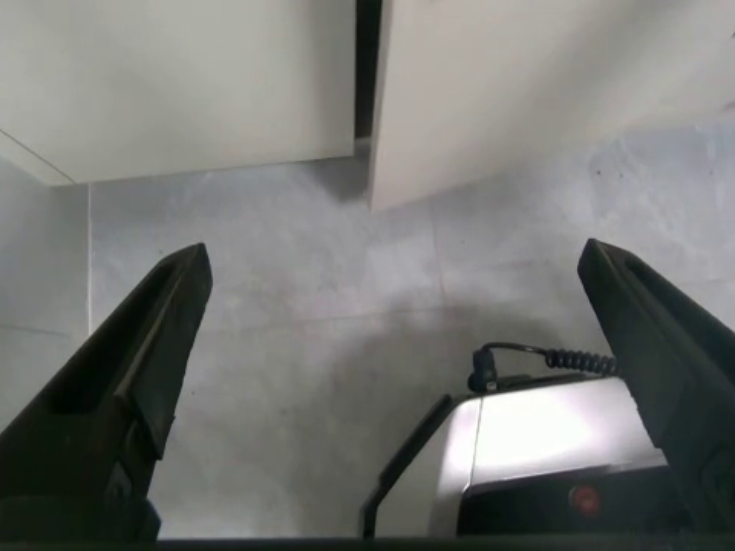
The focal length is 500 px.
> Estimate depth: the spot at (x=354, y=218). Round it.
Looks like 82 centimeters.
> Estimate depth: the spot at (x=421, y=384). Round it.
Looks like 78 centimeters.
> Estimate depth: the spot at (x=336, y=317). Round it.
Looks like 79 centimeters.
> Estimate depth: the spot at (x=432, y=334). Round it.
Looks like 79 centimeters.
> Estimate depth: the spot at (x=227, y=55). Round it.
Looks like 48 centimeters.
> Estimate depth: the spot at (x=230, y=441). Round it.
Looks like 76 centimeters.
